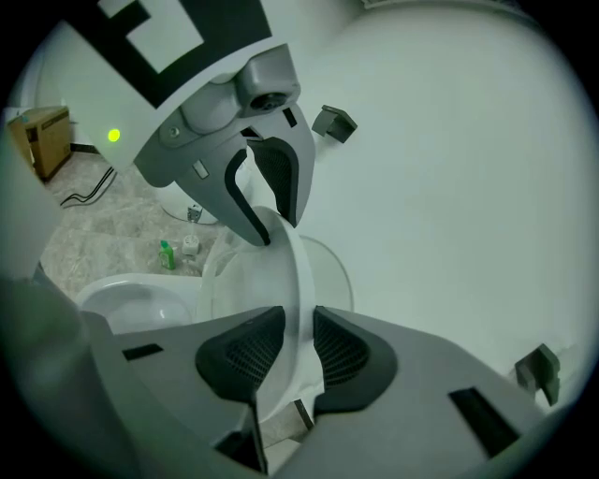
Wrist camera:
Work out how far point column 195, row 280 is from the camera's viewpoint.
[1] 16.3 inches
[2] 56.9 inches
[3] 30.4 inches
1
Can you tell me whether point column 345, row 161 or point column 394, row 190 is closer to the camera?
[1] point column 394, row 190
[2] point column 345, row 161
1
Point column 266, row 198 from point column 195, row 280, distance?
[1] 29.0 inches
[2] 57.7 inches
1
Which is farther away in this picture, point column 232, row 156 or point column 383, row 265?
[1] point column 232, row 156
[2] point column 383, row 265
2
